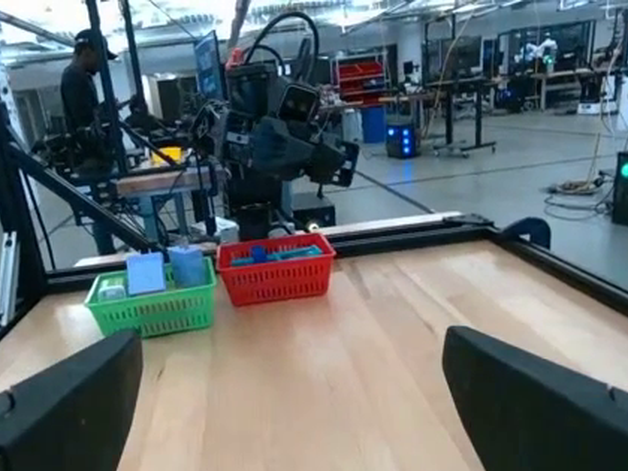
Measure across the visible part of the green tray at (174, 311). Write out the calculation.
Physical size ≈ 14.1 cm
Opposite edges: (91, 310), (213, 291)
Size in the image = sqrt((213 - 91)^2 + (310 - 291)^2) = 123 px
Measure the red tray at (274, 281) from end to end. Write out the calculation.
Physical size ≈ 14.2 cm
Opposite edges: (221, 276), (332, 261)
Size in the image = sqrt((332 - 221)^2 + (276 - 261)^2) = 112 px
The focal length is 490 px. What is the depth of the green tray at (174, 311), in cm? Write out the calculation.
Depth = focal length * physical size / size in the image = 490 * 14.1 / 123 = 56.2 cm
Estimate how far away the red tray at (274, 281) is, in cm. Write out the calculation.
Depth = focal length * physical size / size in the image = 490 * 14.2 / 112 = 62.1 cm
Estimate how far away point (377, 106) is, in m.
5.624
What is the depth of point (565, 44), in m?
4.943
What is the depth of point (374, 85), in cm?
546.8
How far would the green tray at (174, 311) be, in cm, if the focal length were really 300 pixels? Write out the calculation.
Depth = focal length * physical size / size in the image = 300 * 14.1 / 123 = 34.4 cm
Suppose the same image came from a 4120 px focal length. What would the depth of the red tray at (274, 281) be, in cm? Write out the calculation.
Depth = focal length * physical size / size in the image = 4120 * 14.2 / 112 = 522.4 cm
